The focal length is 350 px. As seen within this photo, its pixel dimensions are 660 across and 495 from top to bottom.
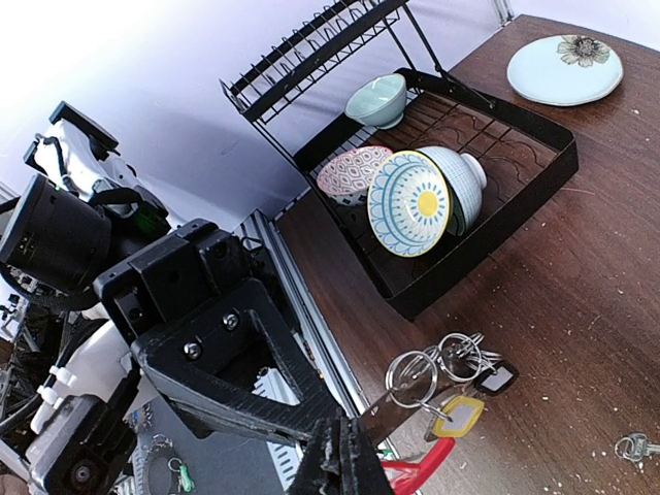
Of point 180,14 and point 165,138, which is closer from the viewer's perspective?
point 180,14

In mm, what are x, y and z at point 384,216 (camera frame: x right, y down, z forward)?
(63, -36, 440)

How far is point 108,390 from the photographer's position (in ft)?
0.41

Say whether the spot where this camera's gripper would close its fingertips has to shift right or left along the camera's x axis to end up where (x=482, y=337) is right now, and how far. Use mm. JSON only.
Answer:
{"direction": "right", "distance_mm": 152}

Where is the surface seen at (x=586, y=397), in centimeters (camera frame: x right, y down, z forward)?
(23.3, 14.1, 24.4)

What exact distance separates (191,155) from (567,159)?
0.58 meters

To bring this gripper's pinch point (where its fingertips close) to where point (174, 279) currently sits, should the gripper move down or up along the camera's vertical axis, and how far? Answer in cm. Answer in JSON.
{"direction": "up", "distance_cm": 4.0}

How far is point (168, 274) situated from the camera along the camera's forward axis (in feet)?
0.45

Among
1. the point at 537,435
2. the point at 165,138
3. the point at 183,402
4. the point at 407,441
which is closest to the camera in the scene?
the point at 183,402

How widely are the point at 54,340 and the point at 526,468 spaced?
4120 millimetres

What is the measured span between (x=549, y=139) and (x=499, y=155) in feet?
0.24

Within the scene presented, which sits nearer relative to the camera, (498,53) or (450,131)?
(450,131)

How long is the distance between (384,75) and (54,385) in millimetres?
633

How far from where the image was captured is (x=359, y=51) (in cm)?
59.0

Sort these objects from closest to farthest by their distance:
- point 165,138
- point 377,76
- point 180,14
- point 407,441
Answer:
point 407,441 → point 180,14 → point 165,138 → point 377,76

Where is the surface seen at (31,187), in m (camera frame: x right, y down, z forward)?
(-0.160, -0.030, 0.135)

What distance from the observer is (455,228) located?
1.271 feet

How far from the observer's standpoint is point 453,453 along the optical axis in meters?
0.29

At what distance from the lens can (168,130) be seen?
53.7 centimetres

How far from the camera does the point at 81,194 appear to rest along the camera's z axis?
25.3 centimetres

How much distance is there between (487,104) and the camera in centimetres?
43.8

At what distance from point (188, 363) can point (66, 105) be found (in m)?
0.39

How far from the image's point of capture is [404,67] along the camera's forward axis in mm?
592

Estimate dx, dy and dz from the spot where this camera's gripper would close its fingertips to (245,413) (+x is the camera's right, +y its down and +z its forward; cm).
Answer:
(-3.2, 0.4, 1.7)

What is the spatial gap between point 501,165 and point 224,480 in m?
0.58

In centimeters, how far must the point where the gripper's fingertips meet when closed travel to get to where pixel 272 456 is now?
38.1

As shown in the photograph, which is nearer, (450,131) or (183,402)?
(183,402)
